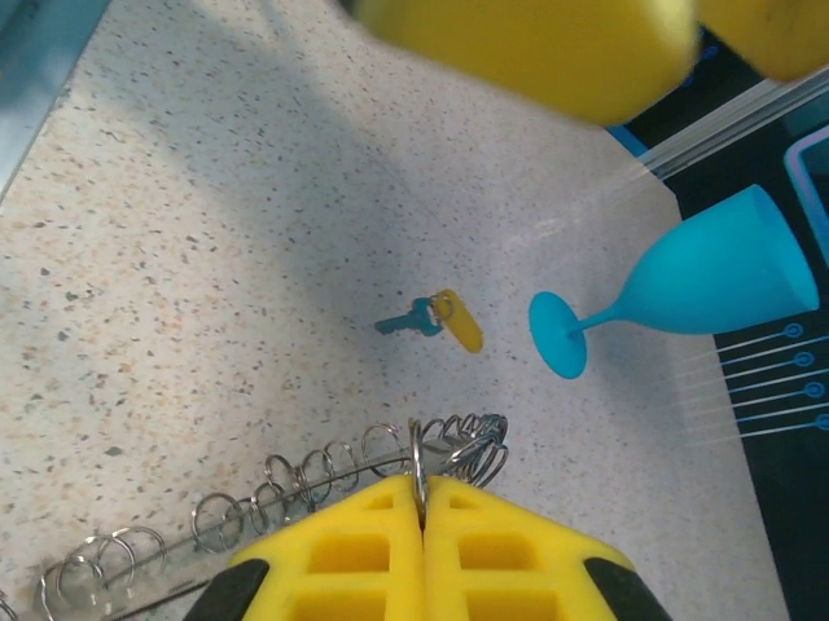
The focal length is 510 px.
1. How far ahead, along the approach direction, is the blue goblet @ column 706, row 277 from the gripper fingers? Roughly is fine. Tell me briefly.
Something like 210 millimeters.
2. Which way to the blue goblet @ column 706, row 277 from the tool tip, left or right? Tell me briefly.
Confirmed: right.
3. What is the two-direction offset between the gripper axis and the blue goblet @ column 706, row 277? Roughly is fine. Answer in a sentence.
You'd move 169 millimeters to the right and 39 millimeters down.
